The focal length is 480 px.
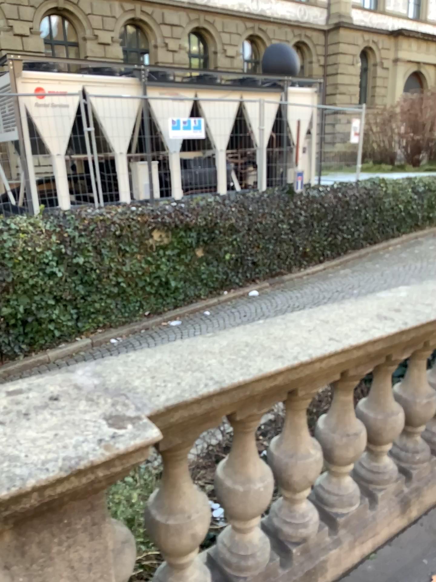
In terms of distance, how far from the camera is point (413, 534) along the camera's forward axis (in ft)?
7.05

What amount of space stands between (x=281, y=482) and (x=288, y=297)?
27.2 inches

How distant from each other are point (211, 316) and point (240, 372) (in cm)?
49

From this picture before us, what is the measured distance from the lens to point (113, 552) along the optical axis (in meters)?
1.12

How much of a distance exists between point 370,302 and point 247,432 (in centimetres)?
72

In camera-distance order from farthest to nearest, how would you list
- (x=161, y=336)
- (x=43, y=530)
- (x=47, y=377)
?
(x=161, y=336) > (x=47, y=377) > (x=43, y=530)

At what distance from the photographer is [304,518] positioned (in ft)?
5.85

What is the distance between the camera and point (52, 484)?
89 cm

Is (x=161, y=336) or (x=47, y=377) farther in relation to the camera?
(x=161, y=336)

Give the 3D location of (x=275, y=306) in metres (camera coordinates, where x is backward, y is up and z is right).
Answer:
(-1.83, -0.09, 0.22)

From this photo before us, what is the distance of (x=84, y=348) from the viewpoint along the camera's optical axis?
55.5 inches

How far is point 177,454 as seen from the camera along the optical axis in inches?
53.7

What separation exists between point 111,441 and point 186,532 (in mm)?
598

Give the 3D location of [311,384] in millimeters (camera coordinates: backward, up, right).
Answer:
(-1558, -324, 306)

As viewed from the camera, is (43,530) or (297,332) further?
(297,332)

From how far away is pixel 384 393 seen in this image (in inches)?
79.9

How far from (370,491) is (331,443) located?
40cm

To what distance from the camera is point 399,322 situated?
1668mm

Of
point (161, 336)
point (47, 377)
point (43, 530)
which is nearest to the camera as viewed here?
point (43, 530)

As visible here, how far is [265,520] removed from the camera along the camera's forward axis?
171 centimetres

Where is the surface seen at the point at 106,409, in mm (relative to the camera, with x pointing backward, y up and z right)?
(-1064, -277, -246)

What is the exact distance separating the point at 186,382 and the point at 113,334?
430 millimetres
